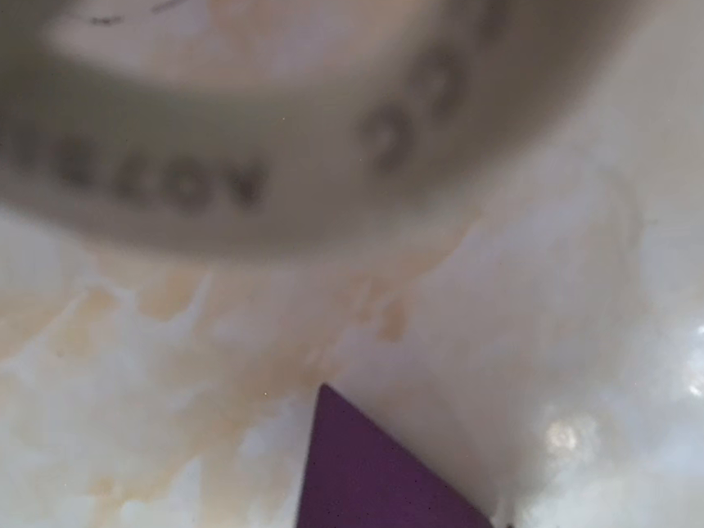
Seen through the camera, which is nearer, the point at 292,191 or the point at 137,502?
the point at 292,191

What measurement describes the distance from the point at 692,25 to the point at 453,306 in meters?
0.050

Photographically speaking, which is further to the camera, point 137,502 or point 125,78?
point 137,502

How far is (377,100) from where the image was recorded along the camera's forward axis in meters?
0.079

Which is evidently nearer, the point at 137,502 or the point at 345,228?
the point at 345,228

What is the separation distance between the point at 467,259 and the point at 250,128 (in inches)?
1.47

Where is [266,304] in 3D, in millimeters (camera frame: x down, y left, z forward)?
(6, 13, 92)

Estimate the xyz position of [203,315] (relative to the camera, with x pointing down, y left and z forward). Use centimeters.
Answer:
(0.8, 2.4, 9.4)

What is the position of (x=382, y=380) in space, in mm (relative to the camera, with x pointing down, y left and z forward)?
(18, -6, 93)

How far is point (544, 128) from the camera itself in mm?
76

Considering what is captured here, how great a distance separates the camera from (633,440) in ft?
0.293

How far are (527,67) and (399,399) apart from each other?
5.3 cm

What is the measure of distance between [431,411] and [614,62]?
0.058m

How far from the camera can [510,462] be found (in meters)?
0.094

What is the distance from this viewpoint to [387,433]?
3.78 inches

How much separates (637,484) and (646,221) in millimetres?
45

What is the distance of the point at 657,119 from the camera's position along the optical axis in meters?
0.073

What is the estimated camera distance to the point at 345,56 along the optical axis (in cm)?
7.8

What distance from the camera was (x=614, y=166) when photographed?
0.076m

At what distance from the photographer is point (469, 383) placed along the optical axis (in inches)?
3.57
